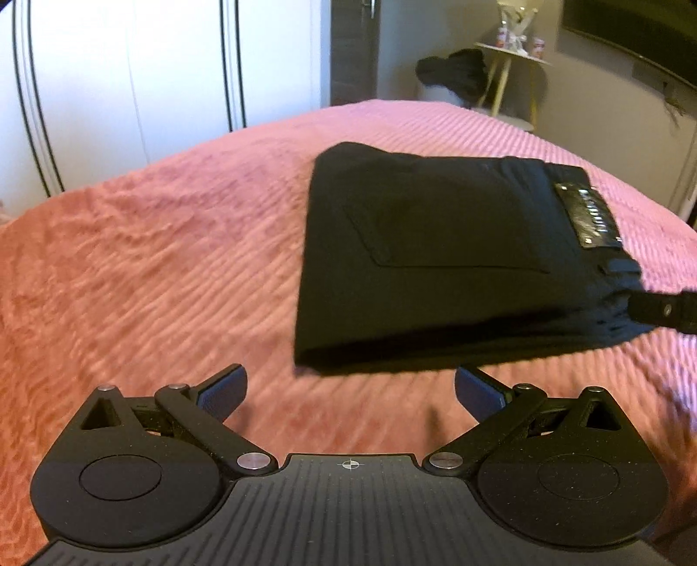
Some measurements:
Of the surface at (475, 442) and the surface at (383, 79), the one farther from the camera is the surface at (383, 79).
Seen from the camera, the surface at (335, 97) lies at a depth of 2.44 m.
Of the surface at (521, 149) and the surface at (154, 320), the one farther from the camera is the surface at (521, 149).
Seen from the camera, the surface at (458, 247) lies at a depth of 0.27 m.
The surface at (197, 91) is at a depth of 1.02 m.
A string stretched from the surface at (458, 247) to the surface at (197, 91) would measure 1.28 m.
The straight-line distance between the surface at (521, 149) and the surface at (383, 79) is 2.16 m.
